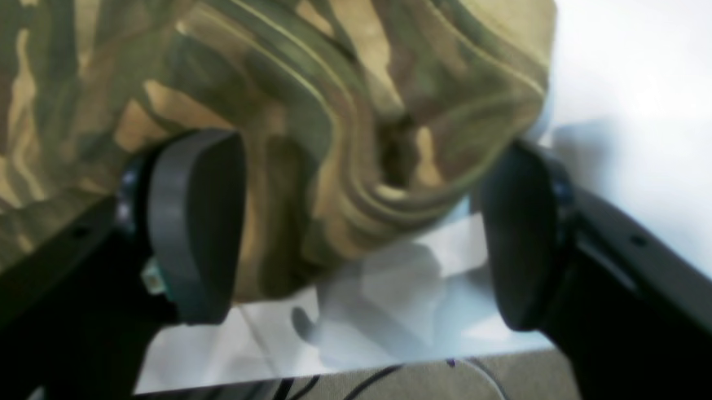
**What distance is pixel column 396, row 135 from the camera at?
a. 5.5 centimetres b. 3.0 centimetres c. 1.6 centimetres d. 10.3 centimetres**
d.

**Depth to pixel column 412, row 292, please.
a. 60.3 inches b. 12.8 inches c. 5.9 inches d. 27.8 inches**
c.

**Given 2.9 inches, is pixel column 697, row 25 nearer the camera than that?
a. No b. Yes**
a.

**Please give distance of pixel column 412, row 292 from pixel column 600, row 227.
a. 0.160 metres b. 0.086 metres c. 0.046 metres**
b.

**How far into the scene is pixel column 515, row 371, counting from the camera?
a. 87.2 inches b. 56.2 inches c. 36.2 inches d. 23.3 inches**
c.

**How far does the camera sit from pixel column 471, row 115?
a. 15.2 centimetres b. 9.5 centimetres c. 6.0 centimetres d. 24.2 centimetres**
b.

